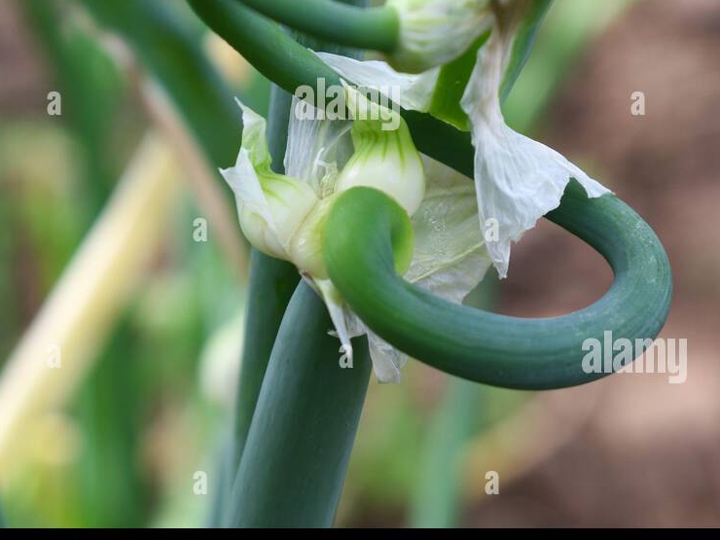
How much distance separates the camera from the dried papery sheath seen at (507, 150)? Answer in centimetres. ~20.3 cm
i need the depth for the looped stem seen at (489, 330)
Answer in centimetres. ~18.8 cm
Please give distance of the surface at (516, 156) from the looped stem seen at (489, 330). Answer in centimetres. ~2.8 cm
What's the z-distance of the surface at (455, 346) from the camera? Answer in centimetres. ~18.7 cm
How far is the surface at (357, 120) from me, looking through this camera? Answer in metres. ~0.203 m
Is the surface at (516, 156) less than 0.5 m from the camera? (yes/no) yes
